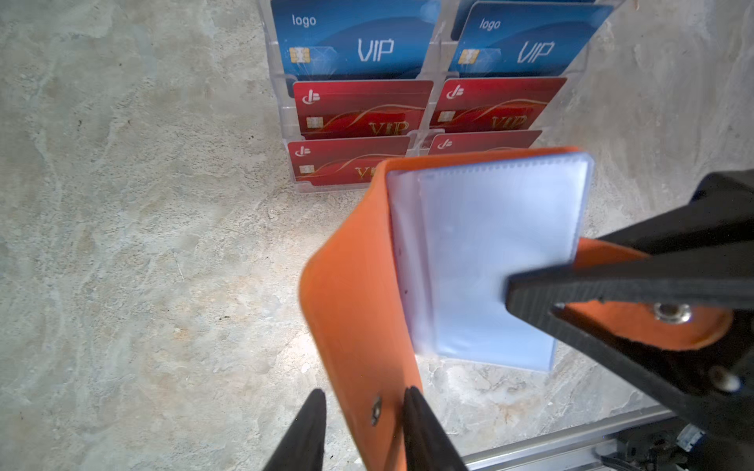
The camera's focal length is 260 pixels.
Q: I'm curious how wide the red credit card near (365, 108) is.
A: Looks like 3.7 cm.
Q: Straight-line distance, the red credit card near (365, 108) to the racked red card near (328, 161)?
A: It's about 4.4 cm.
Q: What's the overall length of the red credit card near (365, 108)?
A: Approximately 8.5 cm.
